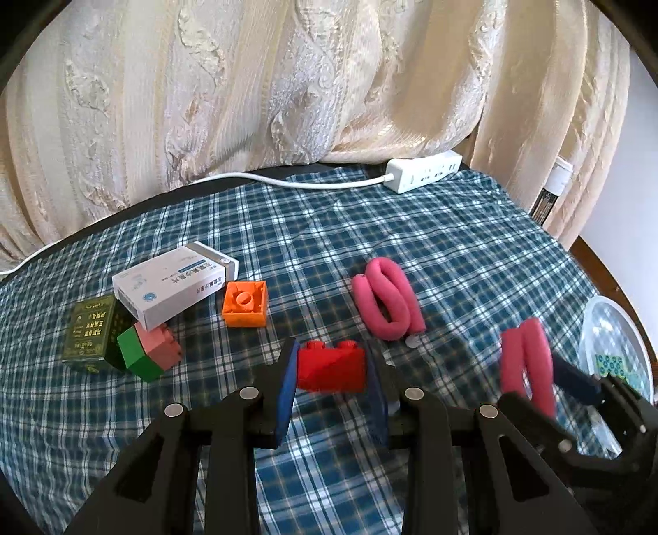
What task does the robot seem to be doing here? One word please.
Grasping
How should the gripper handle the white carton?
Grip it lightly across its narrow sides so the cardboard doesn't get crushed.
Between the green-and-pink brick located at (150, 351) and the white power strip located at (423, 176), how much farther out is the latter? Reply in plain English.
Along the optical axis, the white power strip located at (423, 176) is offset behind the green-and-pink brick located at (150, 351) by 21.2 centimetres.
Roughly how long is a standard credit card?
About 8.6 cm
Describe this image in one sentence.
Black gripper jaws are around a red toy brick on a plaid cloth, with small boxes, other blocks, bent pink pieces and a white power strip nearby.
